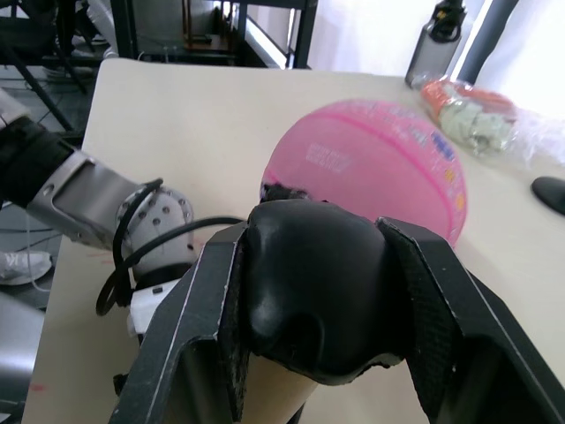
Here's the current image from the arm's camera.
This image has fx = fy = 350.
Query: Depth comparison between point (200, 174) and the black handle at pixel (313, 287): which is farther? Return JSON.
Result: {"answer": "point (200, 174)"}
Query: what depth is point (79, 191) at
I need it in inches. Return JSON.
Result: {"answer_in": 10.4}
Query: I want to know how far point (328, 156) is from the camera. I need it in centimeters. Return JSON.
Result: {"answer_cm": 25.4}
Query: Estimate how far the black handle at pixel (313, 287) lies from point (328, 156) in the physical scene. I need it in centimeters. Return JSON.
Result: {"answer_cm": 19.6}
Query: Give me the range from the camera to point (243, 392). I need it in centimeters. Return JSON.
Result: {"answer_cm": 6.7}
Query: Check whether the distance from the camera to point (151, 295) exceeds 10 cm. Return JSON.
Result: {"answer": true}
